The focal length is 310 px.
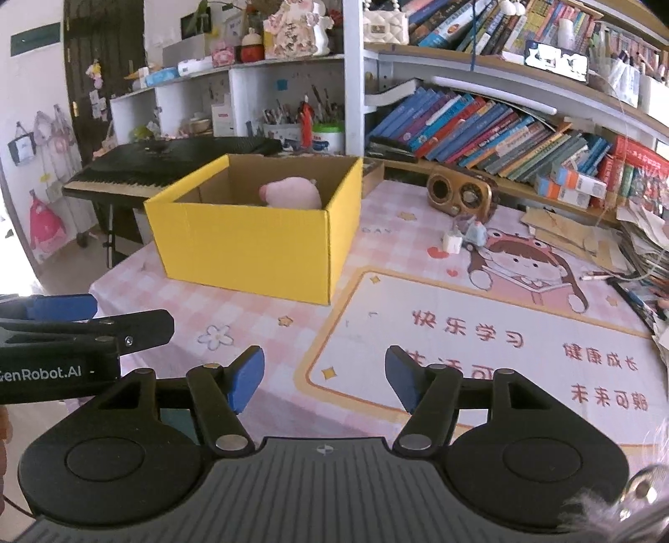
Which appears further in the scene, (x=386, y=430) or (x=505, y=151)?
(x=505, y=151)

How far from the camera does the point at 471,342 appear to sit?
30.0 centimetres

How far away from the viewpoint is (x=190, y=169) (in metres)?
0.728

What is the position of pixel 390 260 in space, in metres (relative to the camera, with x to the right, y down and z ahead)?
(0.094, -0.022, 0.425)

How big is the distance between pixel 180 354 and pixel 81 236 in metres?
2.484

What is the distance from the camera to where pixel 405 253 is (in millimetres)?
441

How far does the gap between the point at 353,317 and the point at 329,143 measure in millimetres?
599

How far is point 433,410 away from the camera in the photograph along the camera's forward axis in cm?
6.6

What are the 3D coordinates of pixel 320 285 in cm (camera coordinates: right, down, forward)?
(-0.2, 1.0, 33.6)

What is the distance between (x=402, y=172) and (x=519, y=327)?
1.689ft

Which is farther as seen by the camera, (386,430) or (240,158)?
(240,158)

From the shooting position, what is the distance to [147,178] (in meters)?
0.759

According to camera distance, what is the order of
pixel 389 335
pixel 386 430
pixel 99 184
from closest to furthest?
pixel 386 430, pixel 389 335, pixel 99 184

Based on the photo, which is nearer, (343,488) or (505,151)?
(343,488)

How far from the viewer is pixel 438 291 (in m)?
0.369

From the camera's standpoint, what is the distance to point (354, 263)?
1.380 feet

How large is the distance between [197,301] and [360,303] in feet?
0.645

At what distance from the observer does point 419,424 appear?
0.199ft

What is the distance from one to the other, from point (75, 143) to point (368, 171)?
2.415 metres

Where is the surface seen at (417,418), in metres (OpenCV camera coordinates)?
(0.022, 0.032, 0.063)

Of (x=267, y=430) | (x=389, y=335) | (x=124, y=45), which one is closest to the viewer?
(x=267, y=430)

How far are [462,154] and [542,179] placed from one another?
0.207 m

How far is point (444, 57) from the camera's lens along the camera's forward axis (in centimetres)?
51.6
